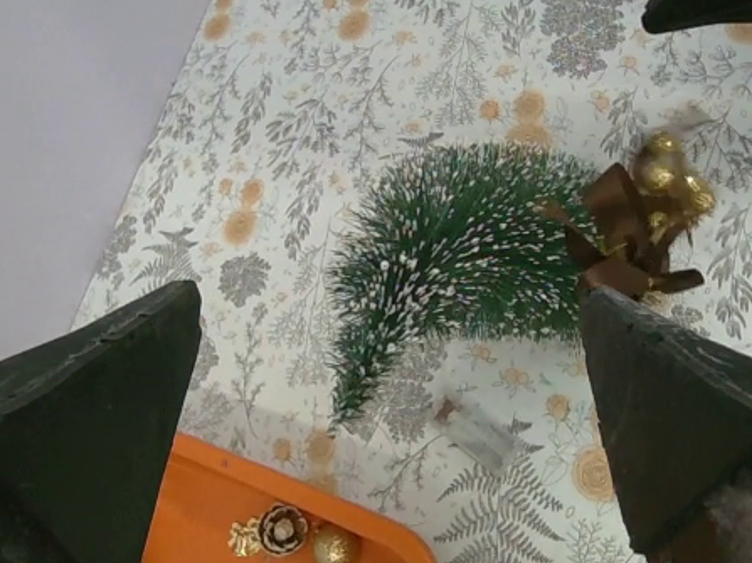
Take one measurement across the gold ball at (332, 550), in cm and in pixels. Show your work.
Real size ~ 3.5 cm
Edges: (313, 540), (354, 561)
Size in pixels = sqrt((354 - 313)**2 + (561 - 540)**2) = 46 px
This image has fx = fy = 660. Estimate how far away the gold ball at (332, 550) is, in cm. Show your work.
Distance = focal length * real size / size in pixels = 660 * 3.5 / 46 = 50.2 cm
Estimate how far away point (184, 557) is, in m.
0.585
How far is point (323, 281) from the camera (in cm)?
64.3
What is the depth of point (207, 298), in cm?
68.9
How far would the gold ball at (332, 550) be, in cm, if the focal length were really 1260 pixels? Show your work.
Distance = focal length * real size / size in pixels = 1260 * 3.5 / 46 = 95.9 cm
